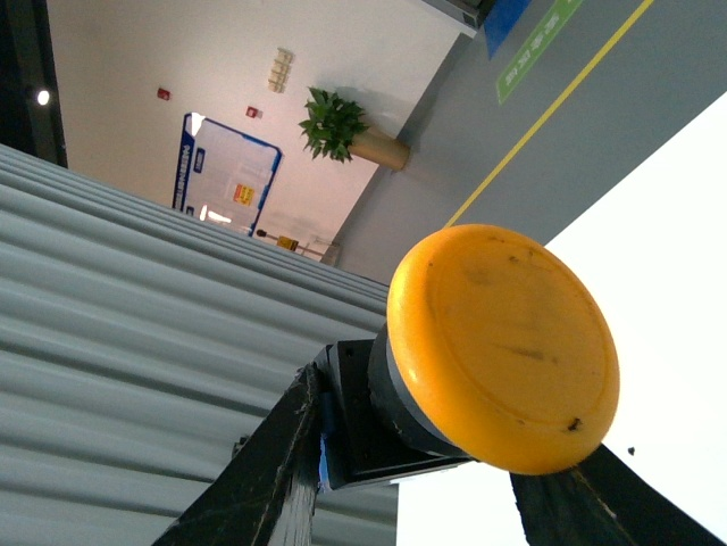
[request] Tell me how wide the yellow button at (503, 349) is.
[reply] 0.037 meters
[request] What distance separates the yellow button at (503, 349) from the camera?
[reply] 0.062 meters
